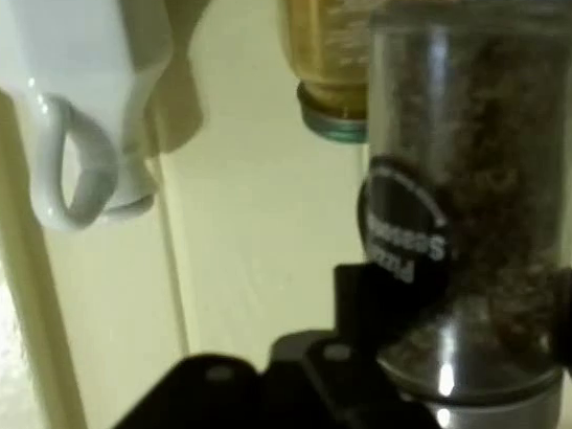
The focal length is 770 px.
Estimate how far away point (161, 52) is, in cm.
25.3
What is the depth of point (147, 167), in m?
0.277
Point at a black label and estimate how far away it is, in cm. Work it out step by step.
Position in the image: (399, 212)
Edges: (405, 166), (405, 283)
Apparent size = 283 - 166 = 117 px
Actual size ≈ 2.2 cm
Distance from the camera = focal length · actual size / apparent size = 770 · 2.2 / 117 = 14.5 cm
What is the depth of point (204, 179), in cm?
31.3
